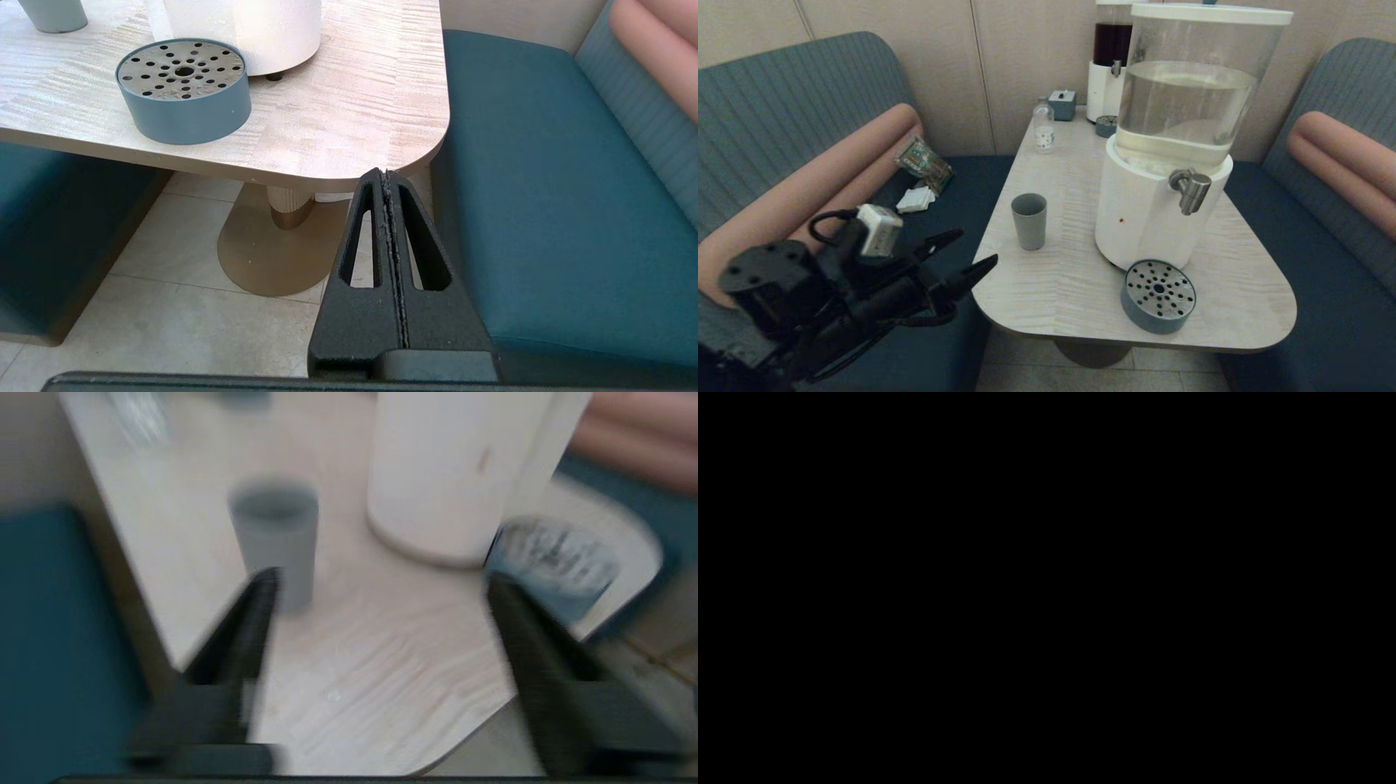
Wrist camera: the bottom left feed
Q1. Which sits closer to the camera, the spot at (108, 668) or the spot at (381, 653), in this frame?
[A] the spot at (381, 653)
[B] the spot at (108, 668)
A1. A

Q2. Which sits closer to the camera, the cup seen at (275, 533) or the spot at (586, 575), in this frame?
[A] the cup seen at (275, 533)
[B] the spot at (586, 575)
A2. A

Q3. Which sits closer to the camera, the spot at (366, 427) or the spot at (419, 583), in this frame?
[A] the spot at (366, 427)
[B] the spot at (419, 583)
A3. B

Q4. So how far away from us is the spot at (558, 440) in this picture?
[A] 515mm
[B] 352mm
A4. B

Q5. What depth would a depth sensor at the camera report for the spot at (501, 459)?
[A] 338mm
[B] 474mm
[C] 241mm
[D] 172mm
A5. A

